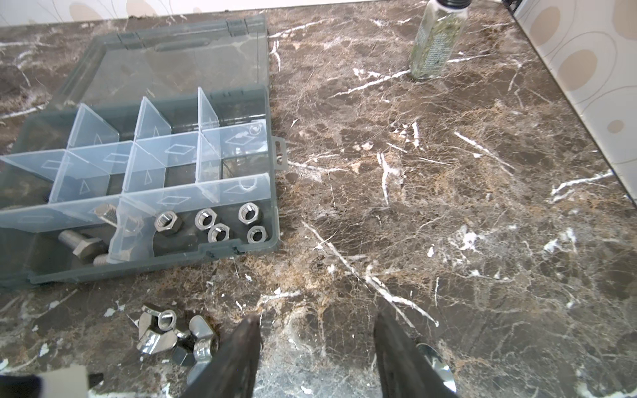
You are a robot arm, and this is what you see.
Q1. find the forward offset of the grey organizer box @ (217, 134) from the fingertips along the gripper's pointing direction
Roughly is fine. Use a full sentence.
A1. The forward offset of the grey organizer box from the gripper's fingertips along the gripper's pointing direction is 0.20 m.

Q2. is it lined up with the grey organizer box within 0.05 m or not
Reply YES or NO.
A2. NO

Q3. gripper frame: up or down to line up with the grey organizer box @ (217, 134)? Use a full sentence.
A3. In the tool frame, pointing straight at the grey organizer box @ (217, 134) requires the gripper to move up.

